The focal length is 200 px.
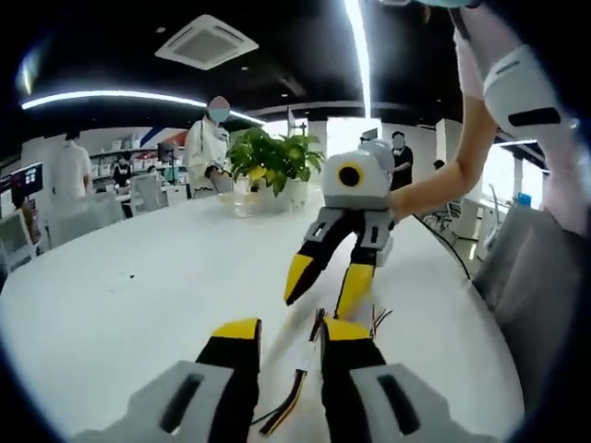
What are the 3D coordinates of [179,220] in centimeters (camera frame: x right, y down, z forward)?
(-43.1, -3.3, 63.9)

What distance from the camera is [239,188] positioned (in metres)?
0.774

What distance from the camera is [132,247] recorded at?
14.69 inches

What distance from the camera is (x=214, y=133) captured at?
4.261 feet

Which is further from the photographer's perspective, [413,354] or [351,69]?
[351,69]

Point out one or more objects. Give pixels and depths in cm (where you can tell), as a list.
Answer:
- potted plant [271, 158]: 62.9 cm
- glass bowl [242, 199]
- white table [138, 295]: 21.1 cm
- cable [297, 383]

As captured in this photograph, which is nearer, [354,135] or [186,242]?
[186,242]

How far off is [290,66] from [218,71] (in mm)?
1424

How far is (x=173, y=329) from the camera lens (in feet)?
0.552

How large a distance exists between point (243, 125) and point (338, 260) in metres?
6.257

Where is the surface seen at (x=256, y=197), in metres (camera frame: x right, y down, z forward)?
(-0.136, -0.110, 0.678)

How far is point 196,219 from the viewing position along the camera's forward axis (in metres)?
0.642

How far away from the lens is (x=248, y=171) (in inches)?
24.99

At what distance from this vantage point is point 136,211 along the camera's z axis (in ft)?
6.257

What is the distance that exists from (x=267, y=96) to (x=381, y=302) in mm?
5246

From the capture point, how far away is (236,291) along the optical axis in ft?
0.843

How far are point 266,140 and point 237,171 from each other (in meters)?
0.177

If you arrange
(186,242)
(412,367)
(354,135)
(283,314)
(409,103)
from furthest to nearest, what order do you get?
(354,135) > (409,103) > (186,242) > (283,314) > (412,367)
